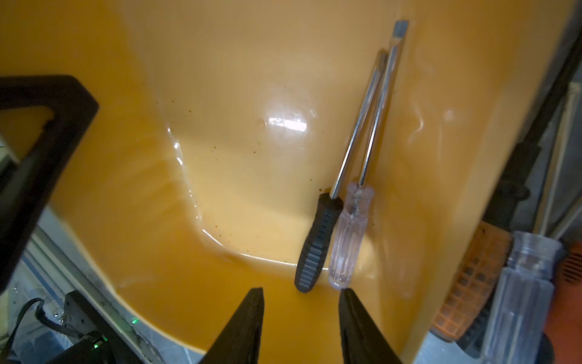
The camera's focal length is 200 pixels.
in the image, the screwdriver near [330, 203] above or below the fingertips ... above
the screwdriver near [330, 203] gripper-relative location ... 2.0 cm to the right, then 2.4 cm up, then 4.0 cm forward
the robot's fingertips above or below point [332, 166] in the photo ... below
